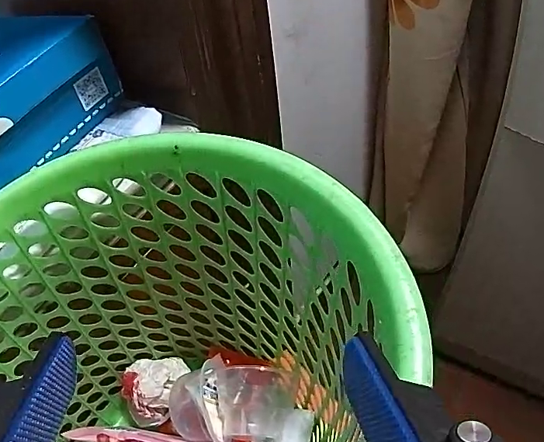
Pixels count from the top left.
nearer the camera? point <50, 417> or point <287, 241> point <50, 417>
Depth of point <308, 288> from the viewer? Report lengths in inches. about 11.1 inches
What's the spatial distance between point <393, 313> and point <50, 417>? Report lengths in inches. about 5.6 inches
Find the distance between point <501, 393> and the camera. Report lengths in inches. about 29.5 inches
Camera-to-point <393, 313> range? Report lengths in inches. about 7.6 inches
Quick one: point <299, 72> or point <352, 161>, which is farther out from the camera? point <352, 161>
